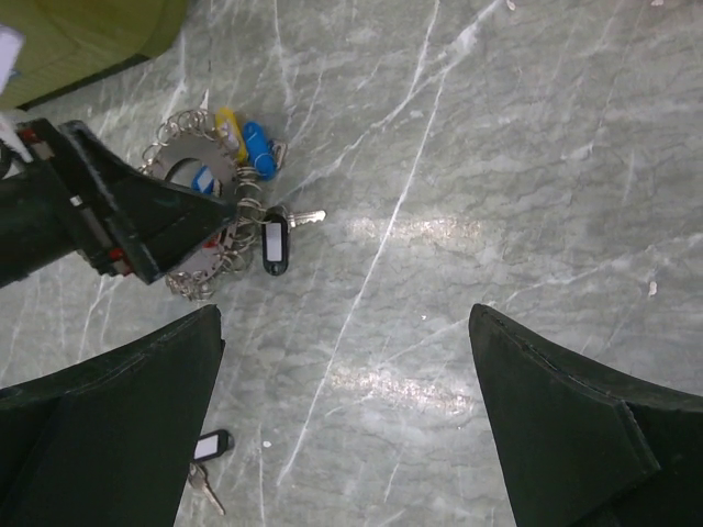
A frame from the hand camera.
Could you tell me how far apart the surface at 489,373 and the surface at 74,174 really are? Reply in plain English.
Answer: Straight-line distance, the surface at 489,373 to the surface at 74,174: 242 millimetres.
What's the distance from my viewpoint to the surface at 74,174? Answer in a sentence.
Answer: The estimated depth of the surface at 74,174 from the camera is 240 millimetres.
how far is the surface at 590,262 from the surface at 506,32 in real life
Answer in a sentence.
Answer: The 3D distance between the surface at 506,32 and the surface at 590,262 comes to 149 millimetres.
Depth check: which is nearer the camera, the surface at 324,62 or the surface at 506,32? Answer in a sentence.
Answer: Looking at the surface at 324,62 and the surface at 506,32, the camera sits closer to the surface at 506,32.
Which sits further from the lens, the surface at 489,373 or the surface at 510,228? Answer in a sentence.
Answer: Of the surface at 510,228 and the surface at 489,373, the more remote from the camera is the surface at 510,228.
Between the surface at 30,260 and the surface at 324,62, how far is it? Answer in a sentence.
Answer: The Euclidean distance from the surface at 324,62 to the surface at 30,260 measures 238 millimetres.
